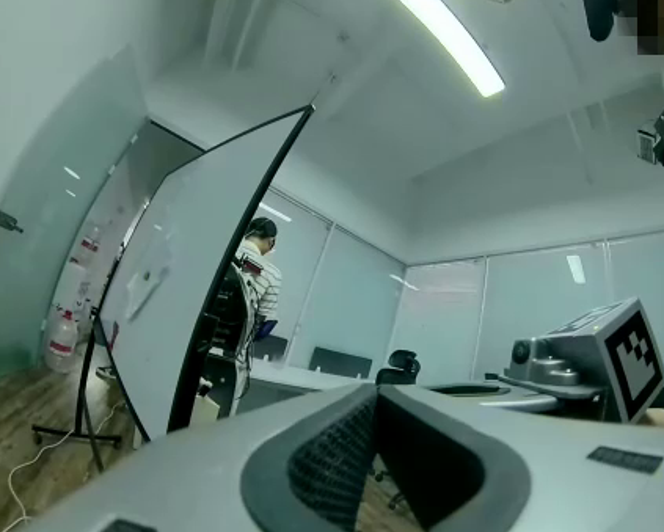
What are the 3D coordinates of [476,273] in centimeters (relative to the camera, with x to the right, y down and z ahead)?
(148.5, 8.2, 215.8)

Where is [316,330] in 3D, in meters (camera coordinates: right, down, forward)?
(-0.172, 0.666, 2.432)

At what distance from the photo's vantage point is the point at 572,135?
148.5 centimetres

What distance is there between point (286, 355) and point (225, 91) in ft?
9.047

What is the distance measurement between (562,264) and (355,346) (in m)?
2.256

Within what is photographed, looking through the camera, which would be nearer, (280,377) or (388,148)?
(280,377)

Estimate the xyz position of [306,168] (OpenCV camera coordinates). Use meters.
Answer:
(-0.300, -1.084, 2.569)

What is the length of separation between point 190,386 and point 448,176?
336.0cm

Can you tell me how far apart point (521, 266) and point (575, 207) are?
0.767 m

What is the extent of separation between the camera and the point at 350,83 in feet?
6.837

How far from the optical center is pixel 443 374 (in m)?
2.090

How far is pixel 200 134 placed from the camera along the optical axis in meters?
2.046

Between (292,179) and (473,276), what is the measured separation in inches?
85.88

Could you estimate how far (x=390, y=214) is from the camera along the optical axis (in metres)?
3.036

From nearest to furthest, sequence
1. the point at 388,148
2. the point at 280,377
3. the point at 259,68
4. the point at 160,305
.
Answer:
the point at 160,305
the point at 280,377
the point at 259,68
the point at 388,148

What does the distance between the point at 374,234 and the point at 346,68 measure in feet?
6.294

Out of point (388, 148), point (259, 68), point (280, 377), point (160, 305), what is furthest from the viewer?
point (388, 148)

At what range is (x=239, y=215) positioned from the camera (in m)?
0.478

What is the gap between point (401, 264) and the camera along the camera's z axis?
3004 mm

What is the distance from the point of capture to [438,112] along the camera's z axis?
2.153 meters

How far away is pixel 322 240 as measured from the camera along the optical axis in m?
2.588

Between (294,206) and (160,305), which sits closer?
(160,305)
